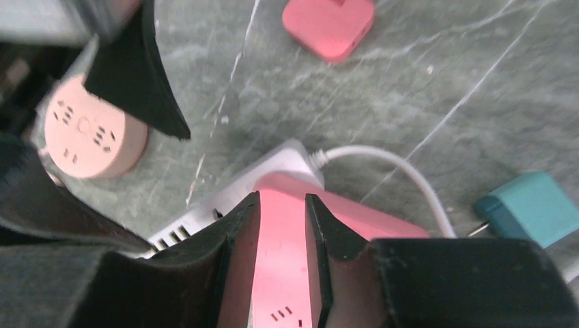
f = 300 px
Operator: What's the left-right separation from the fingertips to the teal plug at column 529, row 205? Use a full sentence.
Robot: The left-right offset of the teal plug at column 529, row 205 with respect to the end effector is 155 mm to the right.
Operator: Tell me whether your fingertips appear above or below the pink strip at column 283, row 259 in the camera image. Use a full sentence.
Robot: The fingertips appear above the pink strip at column 283, row 259 in the camera image.
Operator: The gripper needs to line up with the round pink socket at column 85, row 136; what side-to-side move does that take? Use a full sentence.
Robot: The lateral move that lines the hand up with the round pink socket at column 85, row 136 is 195 mm to the left.
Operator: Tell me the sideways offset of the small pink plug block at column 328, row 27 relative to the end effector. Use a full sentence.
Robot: With respect to the gripper tips, the lateral displacement of the small pink plug block at column 328, row 27 is 32 mm to the right.
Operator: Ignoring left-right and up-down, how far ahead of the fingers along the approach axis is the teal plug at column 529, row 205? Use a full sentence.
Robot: The gripper's remaining advance to be level with the teal plug at column 529, row 205 is 18 mm.
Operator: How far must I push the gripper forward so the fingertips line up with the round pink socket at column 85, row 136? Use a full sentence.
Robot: In the gripper's forward direction, the gap from the tips to the round pink socket at column 85, row 136 measures 117 mm.
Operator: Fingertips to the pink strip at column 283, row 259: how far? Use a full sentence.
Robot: The separation between the fingertips and the pink strip at column 283, row 259 measures 70 mm.
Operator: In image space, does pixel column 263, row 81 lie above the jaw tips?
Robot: Yes.
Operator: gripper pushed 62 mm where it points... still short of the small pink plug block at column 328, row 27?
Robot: yes
